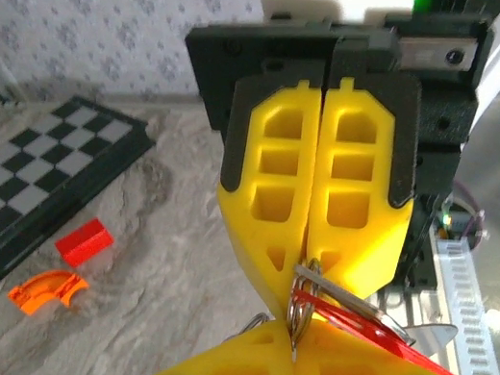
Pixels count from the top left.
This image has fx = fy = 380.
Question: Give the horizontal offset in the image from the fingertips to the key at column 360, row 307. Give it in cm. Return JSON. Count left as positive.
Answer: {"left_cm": -1.5}

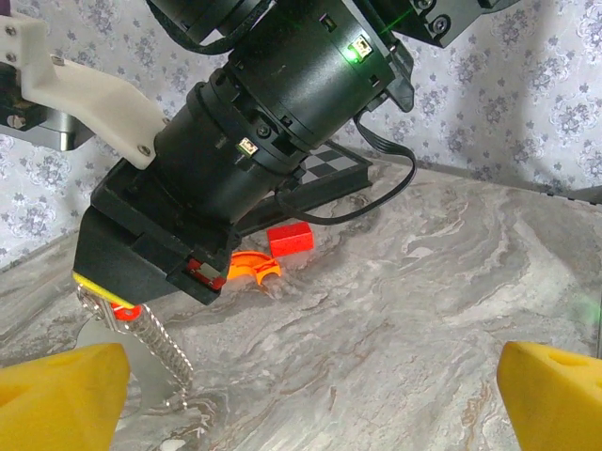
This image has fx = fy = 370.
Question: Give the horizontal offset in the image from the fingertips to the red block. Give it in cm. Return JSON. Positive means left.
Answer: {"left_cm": 2.7}

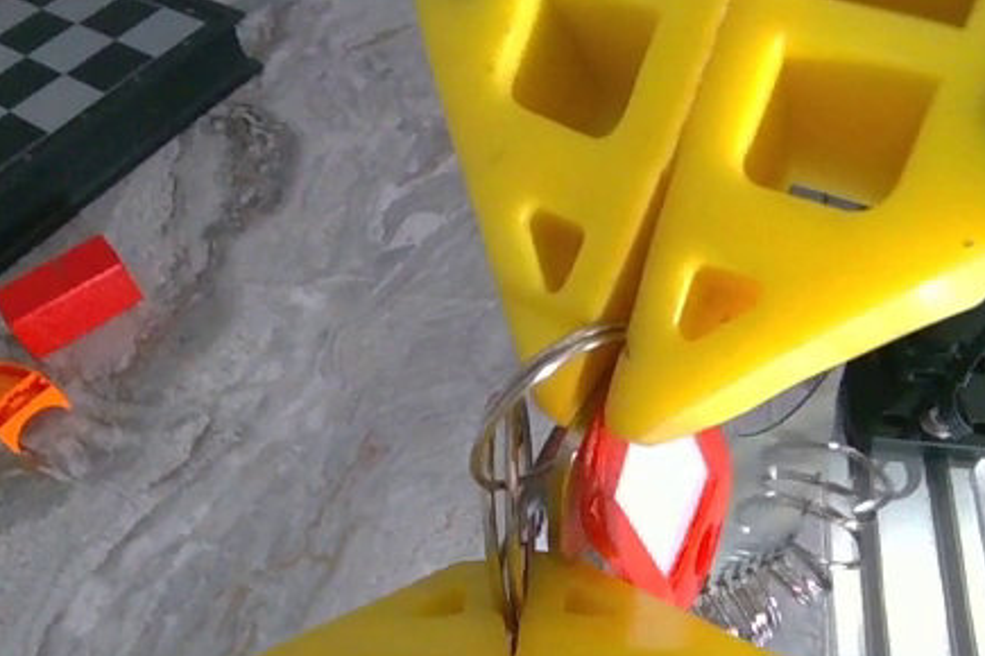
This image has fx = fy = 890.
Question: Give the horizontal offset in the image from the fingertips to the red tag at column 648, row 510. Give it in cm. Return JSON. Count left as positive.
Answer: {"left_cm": -1.4}

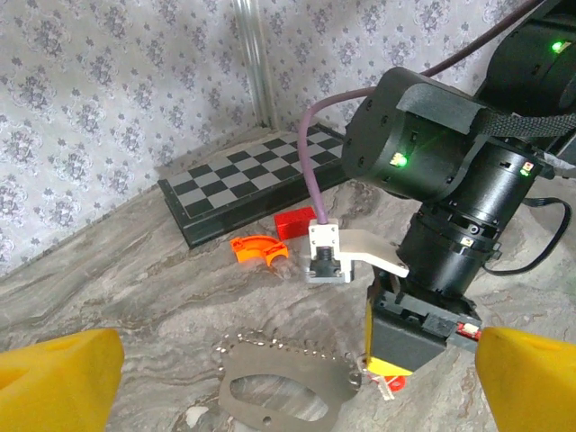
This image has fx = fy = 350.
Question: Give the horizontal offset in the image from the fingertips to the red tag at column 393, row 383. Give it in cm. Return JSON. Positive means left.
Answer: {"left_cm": -8.6}

